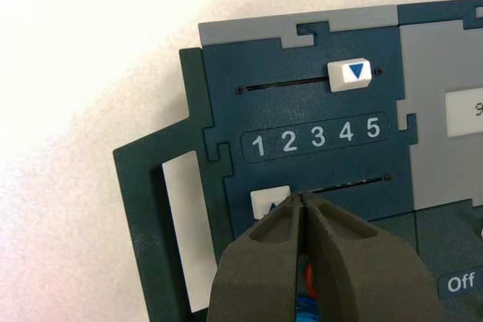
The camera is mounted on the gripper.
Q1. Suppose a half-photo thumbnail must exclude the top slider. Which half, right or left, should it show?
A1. left

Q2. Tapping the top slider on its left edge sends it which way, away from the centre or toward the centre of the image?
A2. away from the centre

